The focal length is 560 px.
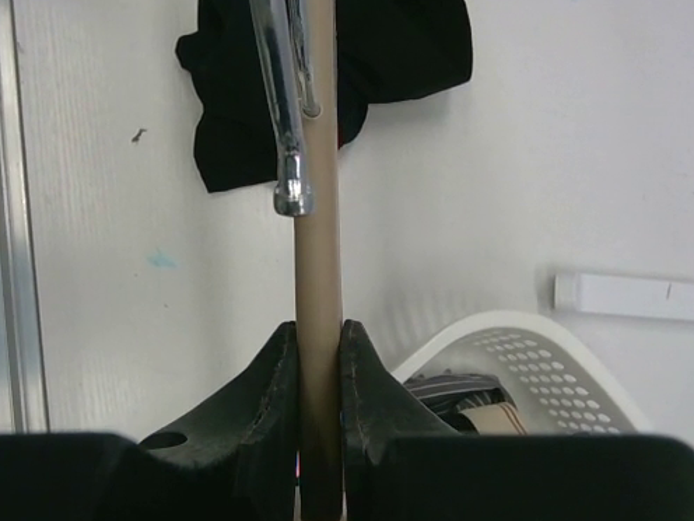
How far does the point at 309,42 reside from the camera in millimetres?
125

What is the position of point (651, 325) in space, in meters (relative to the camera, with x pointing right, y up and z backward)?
(0.241, -0.052, -0.436)

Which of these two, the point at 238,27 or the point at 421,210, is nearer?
the point at 238,27

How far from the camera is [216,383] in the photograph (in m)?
0.368

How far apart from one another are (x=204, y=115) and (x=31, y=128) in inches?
4.47

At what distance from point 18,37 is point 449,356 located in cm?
36.2

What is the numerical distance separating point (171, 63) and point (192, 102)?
31mm

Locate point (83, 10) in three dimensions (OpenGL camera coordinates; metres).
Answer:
(-0.178, 0.168, -0.368)

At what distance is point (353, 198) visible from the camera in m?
0.396

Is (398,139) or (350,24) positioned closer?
(350,24)

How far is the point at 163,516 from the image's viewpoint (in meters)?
0.037

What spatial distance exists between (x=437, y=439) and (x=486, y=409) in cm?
32.9

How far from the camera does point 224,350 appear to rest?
0.371 metres

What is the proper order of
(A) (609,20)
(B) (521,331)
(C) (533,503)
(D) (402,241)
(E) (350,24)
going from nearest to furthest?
(C) (533,503) → (B) (521,331) → (E) (350,24) → (D) (402,241) → (A) (609,20)

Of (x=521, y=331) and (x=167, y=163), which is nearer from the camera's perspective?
(x=521, y=331)

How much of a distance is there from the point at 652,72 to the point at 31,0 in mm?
471

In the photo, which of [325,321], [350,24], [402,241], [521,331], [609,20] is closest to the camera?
[325,321]

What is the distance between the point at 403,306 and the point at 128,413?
0.199 meters

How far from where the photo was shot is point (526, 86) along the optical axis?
43.1cm

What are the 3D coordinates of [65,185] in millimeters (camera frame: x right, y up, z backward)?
(-184, 49, -358)

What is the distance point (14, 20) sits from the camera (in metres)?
0.359

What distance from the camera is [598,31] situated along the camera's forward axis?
1.467 ft

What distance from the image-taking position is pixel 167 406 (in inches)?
14.20
